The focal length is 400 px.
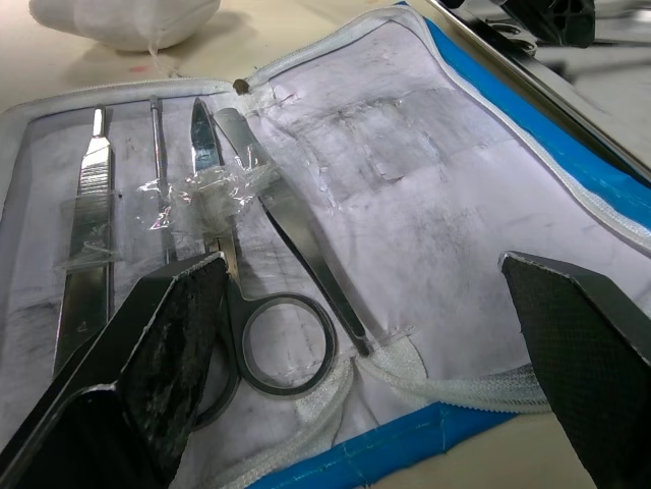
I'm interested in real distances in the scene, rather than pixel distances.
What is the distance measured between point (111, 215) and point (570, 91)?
0.518ft

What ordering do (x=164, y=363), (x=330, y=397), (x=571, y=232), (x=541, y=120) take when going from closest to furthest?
(x=164, y=363)
(x=330, y=397)
(x=571, y=232)
(x=541, y=120)

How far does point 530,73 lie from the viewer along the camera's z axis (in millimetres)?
152

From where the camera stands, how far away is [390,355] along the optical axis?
3.57 inches

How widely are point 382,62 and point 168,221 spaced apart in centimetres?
11.2

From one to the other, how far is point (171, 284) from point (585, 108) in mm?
143

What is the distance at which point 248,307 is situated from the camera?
0.098m

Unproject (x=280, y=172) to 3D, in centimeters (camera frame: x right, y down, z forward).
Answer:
(-1.4, -2.1, 12.5)

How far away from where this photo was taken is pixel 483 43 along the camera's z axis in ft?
0.567

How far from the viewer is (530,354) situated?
0.084 metres

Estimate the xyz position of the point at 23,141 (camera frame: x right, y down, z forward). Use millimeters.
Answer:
(-102, -33, 133)

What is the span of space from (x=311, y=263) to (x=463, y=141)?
0.218ft

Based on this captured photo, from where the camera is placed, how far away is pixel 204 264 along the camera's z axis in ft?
0.289

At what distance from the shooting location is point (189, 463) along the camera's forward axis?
0.079 m

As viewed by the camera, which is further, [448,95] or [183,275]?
[448,95]

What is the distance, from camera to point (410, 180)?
4.70 inches

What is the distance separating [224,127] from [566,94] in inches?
4.78

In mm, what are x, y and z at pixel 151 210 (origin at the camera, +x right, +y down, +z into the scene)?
(-51, -9, 116)

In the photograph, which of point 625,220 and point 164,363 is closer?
point 164,363

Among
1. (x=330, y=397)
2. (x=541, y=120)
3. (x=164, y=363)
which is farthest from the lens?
(x=541, y=120)

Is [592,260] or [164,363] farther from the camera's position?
[592,260]

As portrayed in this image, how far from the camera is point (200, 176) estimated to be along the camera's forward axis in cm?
12.1

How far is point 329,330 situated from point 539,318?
4.6 centimetres
